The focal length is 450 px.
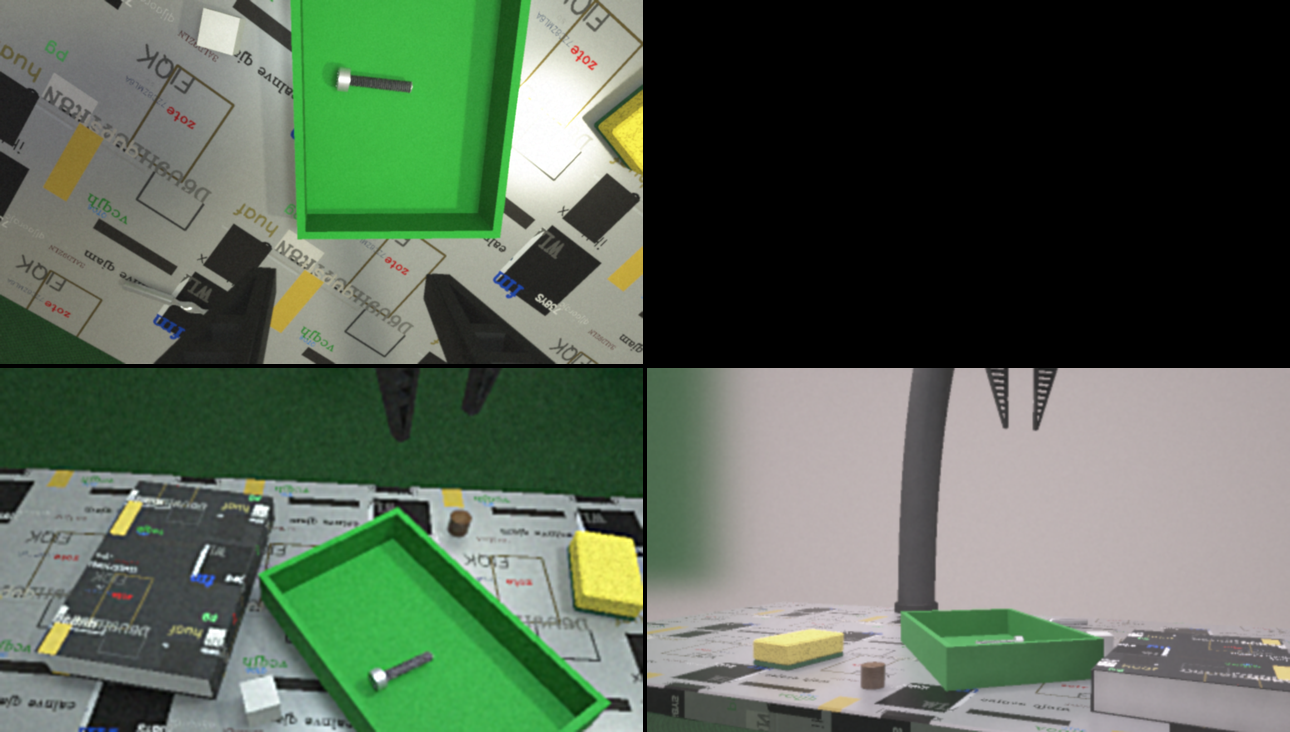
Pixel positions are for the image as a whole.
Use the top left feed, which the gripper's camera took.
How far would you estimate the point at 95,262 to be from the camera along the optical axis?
43.2 cm

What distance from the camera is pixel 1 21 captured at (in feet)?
1.190

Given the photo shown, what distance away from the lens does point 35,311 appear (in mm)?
451

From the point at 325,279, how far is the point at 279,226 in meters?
0.071

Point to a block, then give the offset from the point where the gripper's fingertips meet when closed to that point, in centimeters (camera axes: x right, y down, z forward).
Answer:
[220, 32], offset (-8.2, -13.6, 23.0)

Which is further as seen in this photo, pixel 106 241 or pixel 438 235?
pixel 106 241

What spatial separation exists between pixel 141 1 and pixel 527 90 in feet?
1.055

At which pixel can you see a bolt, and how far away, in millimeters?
(369, 82), 360 millimeters

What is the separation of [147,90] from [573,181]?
37.9 cm

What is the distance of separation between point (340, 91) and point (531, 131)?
0.168 m

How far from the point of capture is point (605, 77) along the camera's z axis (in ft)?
1.227

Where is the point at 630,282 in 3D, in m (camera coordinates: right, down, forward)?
(0.298, 0.098, 0.436)

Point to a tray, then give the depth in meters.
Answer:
[403, 138], 0.388 meters

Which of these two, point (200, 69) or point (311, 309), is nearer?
point (200, 69)

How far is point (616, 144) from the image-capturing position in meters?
0.373

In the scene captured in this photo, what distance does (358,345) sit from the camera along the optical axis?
461 millimetres

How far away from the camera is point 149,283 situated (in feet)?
1.442

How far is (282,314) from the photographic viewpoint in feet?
1.476

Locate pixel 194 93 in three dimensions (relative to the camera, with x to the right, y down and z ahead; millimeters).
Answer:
(-107, -74, 380)
